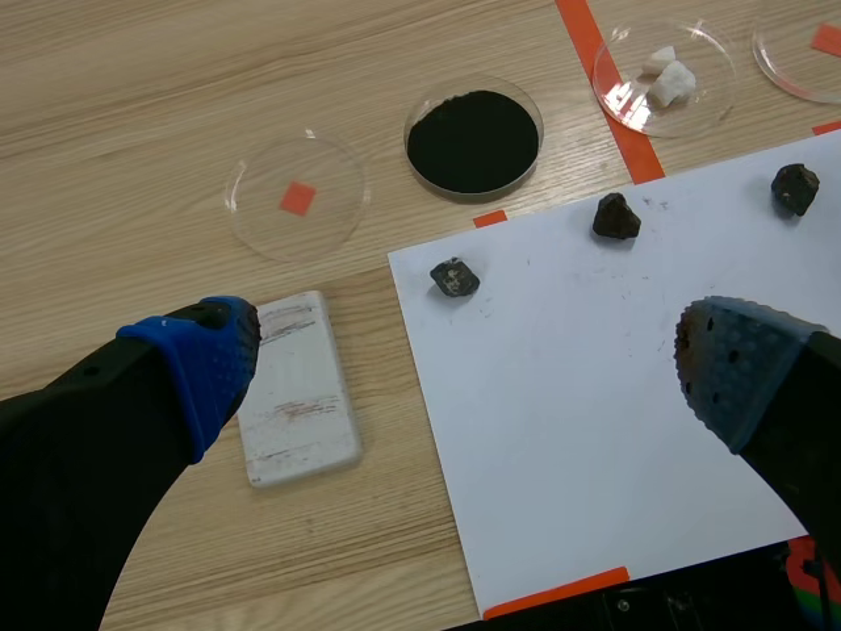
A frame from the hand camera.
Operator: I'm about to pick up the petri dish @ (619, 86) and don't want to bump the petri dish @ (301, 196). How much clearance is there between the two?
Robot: 6 inches.
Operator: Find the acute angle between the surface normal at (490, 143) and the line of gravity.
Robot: 2°.
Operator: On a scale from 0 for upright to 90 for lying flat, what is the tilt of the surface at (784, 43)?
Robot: 90°.
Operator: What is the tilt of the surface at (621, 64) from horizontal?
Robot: 0°.
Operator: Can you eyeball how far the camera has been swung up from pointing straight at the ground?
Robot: 18°.
